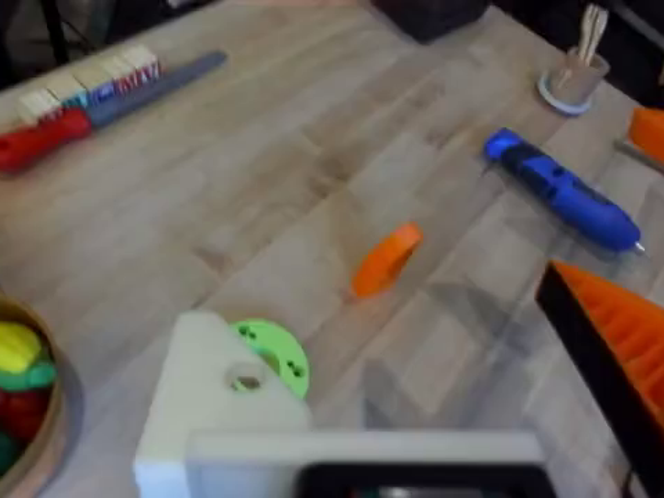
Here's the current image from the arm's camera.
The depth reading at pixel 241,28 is 26 in.
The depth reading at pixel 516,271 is 22 in.
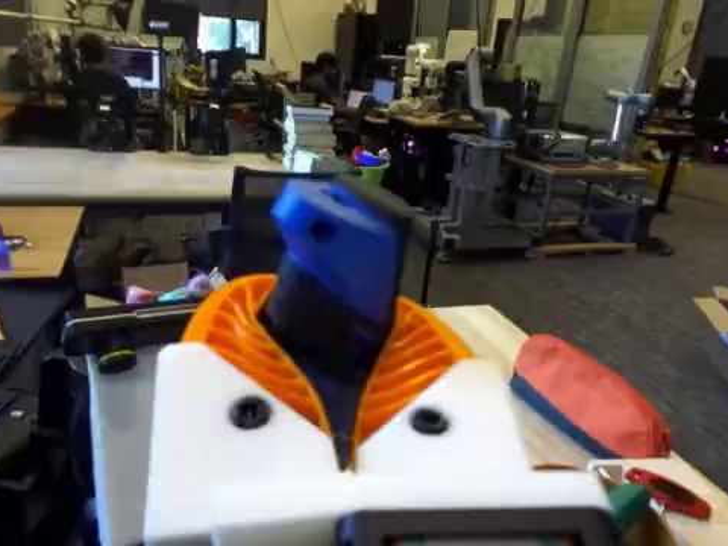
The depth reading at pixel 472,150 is 161 in.
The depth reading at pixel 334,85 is 222 in.
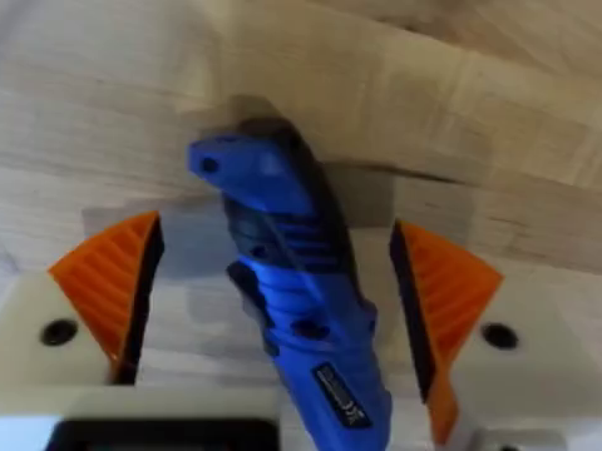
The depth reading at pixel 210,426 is 4 in.
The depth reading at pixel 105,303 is 6 in.
